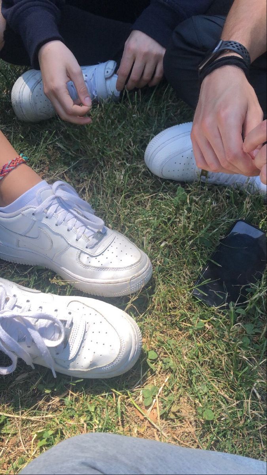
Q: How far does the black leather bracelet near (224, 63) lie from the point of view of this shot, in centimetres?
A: Estimated at 61.9 centimetres.
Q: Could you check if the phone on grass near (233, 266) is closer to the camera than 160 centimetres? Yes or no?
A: yes
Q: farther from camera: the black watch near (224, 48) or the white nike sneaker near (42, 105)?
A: The white nike sneaker is further away.
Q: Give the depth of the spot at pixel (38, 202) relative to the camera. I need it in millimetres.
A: Looks like 748 millimetres.
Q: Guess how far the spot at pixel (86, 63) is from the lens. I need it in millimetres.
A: I'd estimate 936 millimetres.
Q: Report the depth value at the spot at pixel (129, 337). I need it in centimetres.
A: Looks like 71.5 centimetres.
